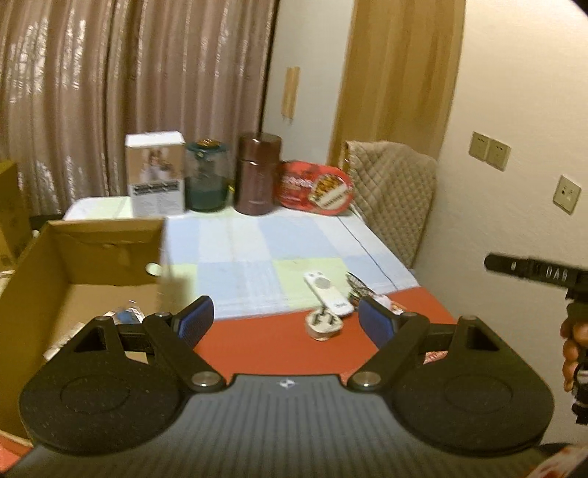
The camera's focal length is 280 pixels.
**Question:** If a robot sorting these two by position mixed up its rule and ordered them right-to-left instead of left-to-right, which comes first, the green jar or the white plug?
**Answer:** the white plug

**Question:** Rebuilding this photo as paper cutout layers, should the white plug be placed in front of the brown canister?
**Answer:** yes

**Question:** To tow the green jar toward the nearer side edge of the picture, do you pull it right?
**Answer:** no

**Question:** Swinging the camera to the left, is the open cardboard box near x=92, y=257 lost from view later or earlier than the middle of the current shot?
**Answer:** later

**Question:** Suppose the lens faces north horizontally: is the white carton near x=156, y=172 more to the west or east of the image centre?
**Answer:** west

